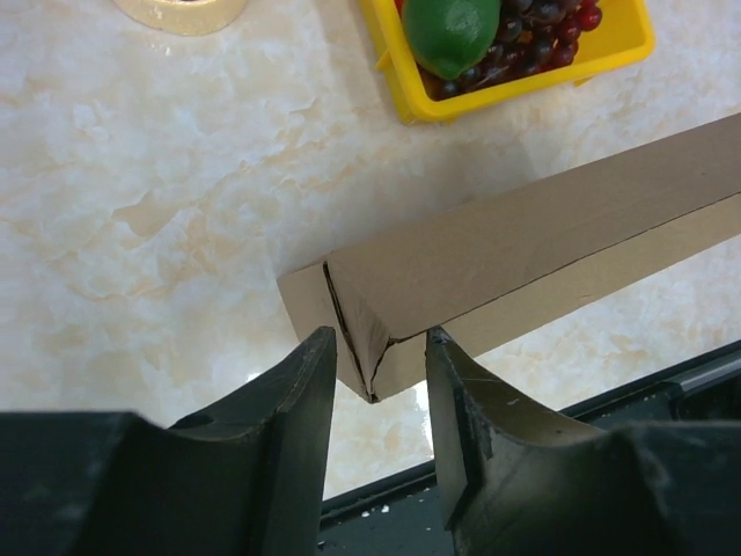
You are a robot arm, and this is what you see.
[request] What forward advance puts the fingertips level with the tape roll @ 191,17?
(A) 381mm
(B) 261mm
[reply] B
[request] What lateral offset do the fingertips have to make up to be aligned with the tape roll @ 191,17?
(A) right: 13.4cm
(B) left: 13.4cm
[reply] B
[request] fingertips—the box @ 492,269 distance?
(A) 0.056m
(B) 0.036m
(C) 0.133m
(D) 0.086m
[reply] A
